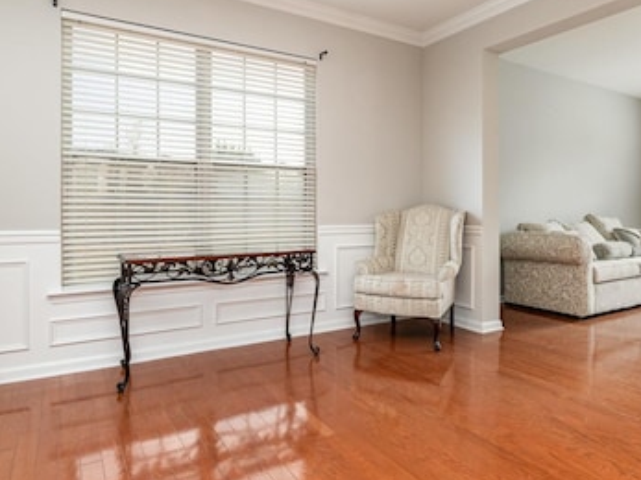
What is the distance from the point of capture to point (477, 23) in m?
3.97

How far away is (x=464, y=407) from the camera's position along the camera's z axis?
264cm

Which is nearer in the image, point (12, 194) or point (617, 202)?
point (12, 194)

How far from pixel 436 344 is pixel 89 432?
2260 mm

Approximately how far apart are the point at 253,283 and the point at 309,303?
0.52 meters

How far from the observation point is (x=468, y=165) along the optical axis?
4205 mm

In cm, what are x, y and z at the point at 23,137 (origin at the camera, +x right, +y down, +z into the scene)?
(-180, -65, 323)

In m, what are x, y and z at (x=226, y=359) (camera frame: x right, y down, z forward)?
(-0.63, 0.83, 3.66)

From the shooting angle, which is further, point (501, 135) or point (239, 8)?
point (501, 135)

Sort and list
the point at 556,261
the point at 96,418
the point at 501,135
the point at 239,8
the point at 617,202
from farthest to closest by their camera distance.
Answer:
the point at 617,202 → the point at 501,135 → the point at 556,261 → the point at 239,8 → the point at 96,418

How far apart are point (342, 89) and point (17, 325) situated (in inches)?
114

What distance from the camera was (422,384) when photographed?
118 inches

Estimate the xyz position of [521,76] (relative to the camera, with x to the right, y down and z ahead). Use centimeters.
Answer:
(247, -200, 557)

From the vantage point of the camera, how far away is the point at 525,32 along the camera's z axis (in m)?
3.55

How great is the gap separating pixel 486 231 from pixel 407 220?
0.71 meters

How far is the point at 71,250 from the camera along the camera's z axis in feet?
11.2

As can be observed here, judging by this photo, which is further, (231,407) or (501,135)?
(501,135)

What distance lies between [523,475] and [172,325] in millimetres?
2592

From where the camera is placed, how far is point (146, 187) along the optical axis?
359cm

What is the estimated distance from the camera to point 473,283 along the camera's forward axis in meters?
4.21

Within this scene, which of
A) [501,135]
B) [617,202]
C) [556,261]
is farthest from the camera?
[617,202]

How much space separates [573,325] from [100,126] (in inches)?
165

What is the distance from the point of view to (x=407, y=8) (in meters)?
3.98
